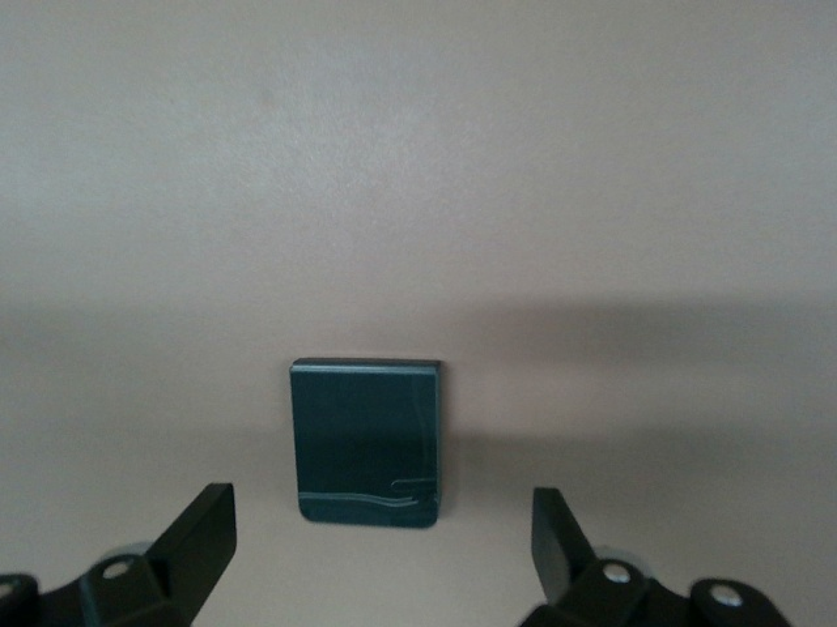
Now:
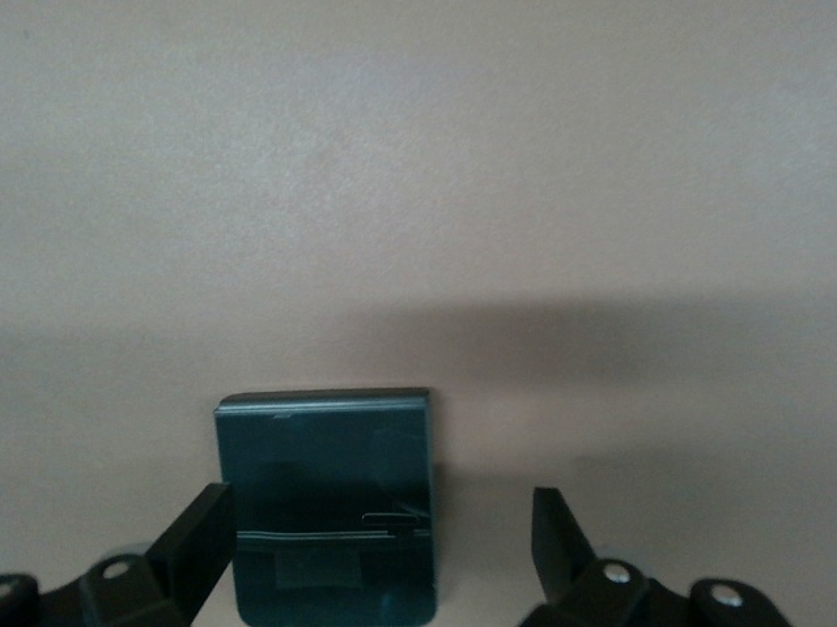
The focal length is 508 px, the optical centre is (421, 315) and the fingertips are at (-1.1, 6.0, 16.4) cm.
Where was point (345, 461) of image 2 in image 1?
[376, 410]
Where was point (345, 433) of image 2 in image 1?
[378, 390]
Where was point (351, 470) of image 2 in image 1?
[380, 418]
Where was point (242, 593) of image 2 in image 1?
[303, 498]
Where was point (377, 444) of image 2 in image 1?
[399, 400]
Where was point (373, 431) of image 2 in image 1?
[395, 391]
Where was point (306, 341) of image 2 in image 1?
[348, 320]
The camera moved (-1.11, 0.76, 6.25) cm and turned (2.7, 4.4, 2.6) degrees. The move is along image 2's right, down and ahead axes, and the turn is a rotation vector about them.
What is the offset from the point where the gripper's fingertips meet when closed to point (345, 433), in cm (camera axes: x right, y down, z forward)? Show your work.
Match in image 1: (378, 390)
Lens distortion: small
Without the rotation = (378, 390) rotated by (-2.7, -4.4, -2.6) degrees = (342, 418)
Disparity in y = 418 - 433 = -15 px
Pixels from centre = 418 - 315 = 103 px
Depth = (focal length × move down - pixels from centre × move ahead) / disparity = (508 × 0.76 - 103 × 6.25) / (-15) = (386.08 - 643.75) / (-15) = -257.67 / (-15) = 17.2 cm
Right of the camera = (x - centre x) × depth / focal length = (345 - 421) × 17.2 / 508 = -2.6 cm
Down from the camera = (y - centre y) × depth / focal length = (433 - 315) × 17.2 / 508 = 4.0 cm
From the fingertips = (right, down, depth) - fingertips = (-2.6, 4.0, 17.2) - (-1.1, 6.0, 16.4) = (-1.5, -2.0, 0.8) cm
Would closing now pinch that exact spot? no
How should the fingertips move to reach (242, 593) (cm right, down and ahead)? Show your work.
Match in image 1: (303, 498)
Lens distortion: small
Without the rotation = (303, 498) rotated by (-2.7, -4.4, -2.6) degrees = (268, 536)
Disparity in y = 536 - 593 = -57 px
Pixels from centre = 536 - 315 = 221 px
Depth = (focal length × move down - pixels from centre × move ahead) / disparity = (508 × 0.76 - 221 × 6.25) / (-57) = (386.08 - 1381.25) / (-57) = -995.17 / (-57) = 17.5 cm
Right of the camera ≈ -6.2 cm
Down from the camera ≈ 9.8 cm
From the fingertips = (right, down, depth) - fingertips = (-6.2, 9.8, 17.5) - (-1.1, 6.0, 16.4) = (-5.1, 3.8, 1.1) cm
Would closing now pinch that exact spot? no
